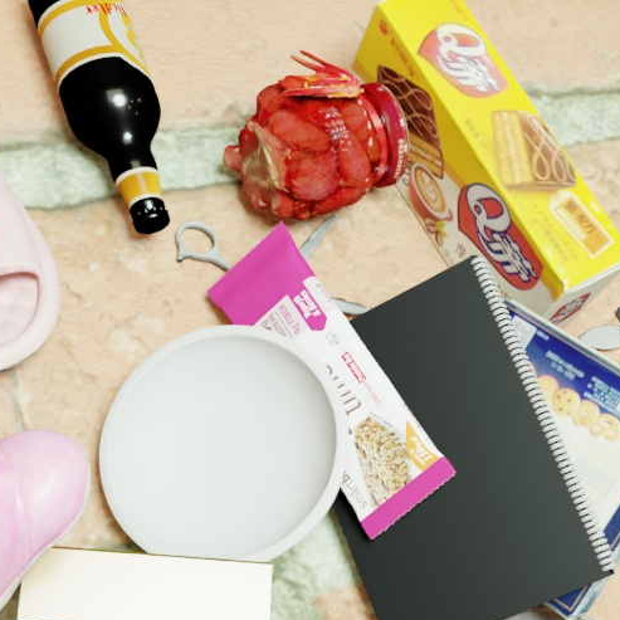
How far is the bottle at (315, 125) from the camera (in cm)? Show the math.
Endpoints: (224, 150), (408, 148)
Real size: about 12.2 cm
Apparent size = sqrt((408 - 224)^2 + (150 - 148)^2) = 184 px
Focal length: about 1150 px
Depth = focal length * real size / apparent size = 1150 * 12.2 / 184 = 76.2 cm
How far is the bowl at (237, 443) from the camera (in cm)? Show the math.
Endpoints: (99, 443), (348, 443)
Real size: about 14.9 cm
Apparent size = 348 - 99 = 249 px
Depth = focal length * real size / apparent size = 1150 * 14.9 / 249 = 68.8 cm
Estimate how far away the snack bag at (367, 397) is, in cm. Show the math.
Endpoints: (240, 259), (414, 507)
Real size: about 18.7 cm
Apparent size = sqrt((414 - 240)^2 + (507 - 259)^2) = 303 px
Depth = focal length * real size / apparent size = 1150 * 18.7 / 303 = 71.0 cm
